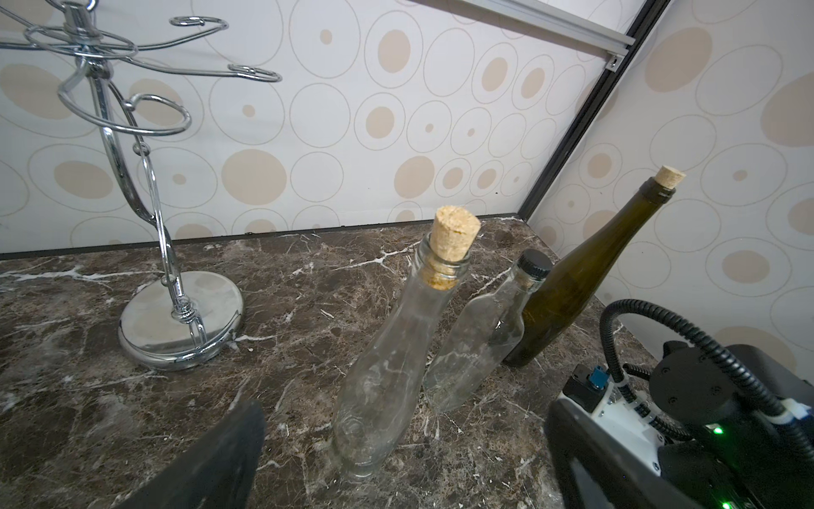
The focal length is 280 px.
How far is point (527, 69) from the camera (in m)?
0.592
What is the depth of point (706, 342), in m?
0.196
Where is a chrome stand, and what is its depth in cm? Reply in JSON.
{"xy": [176, 324], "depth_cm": 38.1}
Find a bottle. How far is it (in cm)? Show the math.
Position in the image: (558, 303)
Opposite edges: (507, 365), (663, 166)
Size in pixels = √((663 − 507)² + (365 − 166)²) = 253 px
Real size ≈ 33.9 cm
Distance = focal length × real size / size in pixels = 280 × 33.9 / 253 = 37.5 cm
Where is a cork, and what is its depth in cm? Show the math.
Position in the image: (456, 227)
Opposite edges: (439, 256), (464, 208)
Size in pixels = √((464 − 439)² + (256 − 208)²) = 54 px
Real size ≈ 2.5 cm
Distance = focal length × real size / size in pixels = 280 × 2.5 / 54 = 13.0 cm
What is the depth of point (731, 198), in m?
0.535
